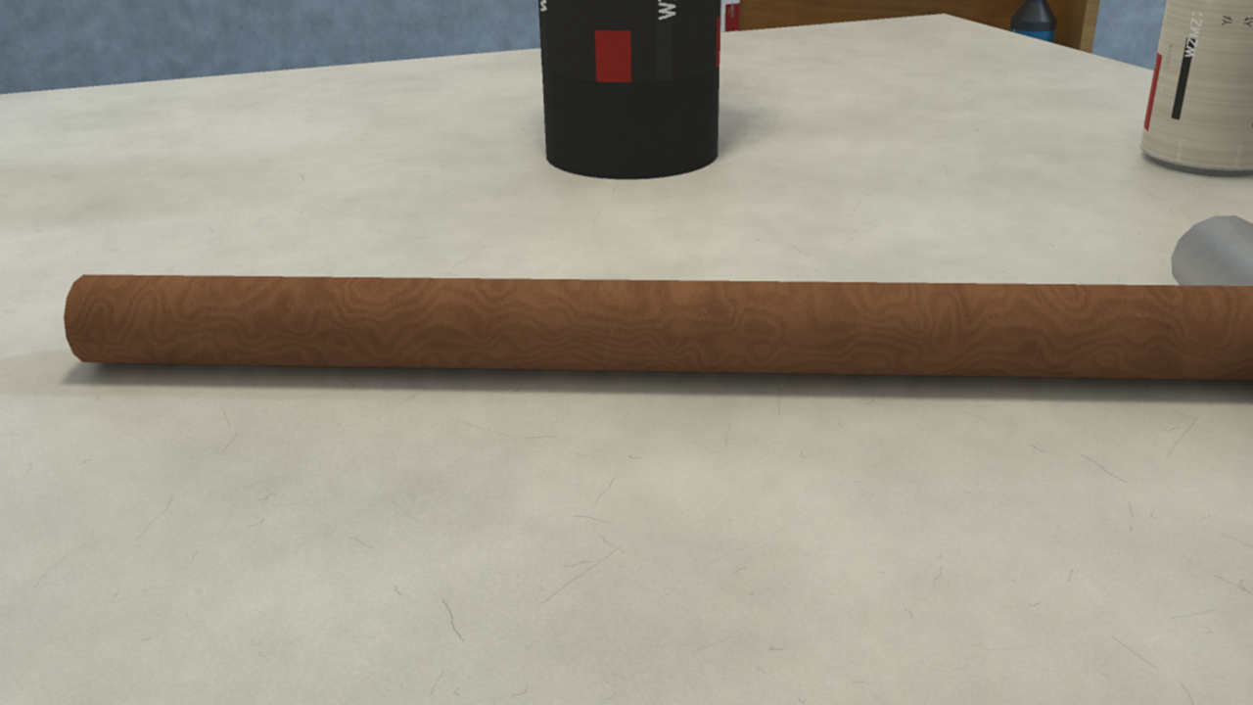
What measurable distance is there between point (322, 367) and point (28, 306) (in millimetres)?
114

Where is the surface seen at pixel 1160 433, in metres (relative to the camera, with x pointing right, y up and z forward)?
(0.130, -0.020, 0.278)

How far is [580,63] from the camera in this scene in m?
0.45

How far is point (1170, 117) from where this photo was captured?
46.0cm

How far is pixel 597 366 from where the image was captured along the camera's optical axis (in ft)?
1.00

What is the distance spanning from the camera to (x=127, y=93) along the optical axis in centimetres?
62.4

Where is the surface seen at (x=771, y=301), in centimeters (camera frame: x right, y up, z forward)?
(3.8, 1.3, 29.5)

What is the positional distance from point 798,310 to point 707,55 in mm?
202

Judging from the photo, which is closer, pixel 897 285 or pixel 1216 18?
pixel 897 285

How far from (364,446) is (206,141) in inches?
12.26

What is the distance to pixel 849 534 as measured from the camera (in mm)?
242

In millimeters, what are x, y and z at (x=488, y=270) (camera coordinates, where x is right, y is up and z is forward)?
(-46, 27, 381)

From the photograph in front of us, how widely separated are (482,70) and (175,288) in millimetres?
387

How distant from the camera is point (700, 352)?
0.973 feet

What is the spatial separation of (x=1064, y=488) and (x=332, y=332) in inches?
7.31

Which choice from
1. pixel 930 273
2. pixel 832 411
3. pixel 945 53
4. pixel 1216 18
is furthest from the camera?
pixel 945 53

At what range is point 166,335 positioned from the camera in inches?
12.00

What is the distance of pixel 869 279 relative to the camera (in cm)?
36.9

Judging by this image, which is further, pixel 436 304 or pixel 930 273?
pixel 930 273

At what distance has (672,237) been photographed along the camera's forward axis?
0.41 meters

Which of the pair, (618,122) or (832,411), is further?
(618,122)

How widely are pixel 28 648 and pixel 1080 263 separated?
1.054 feet

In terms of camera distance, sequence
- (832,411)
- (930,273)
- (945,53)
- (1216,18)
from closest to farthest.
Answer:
1. (832,411)
2. (930,273)
3. (1216,18)
4. (945,53)
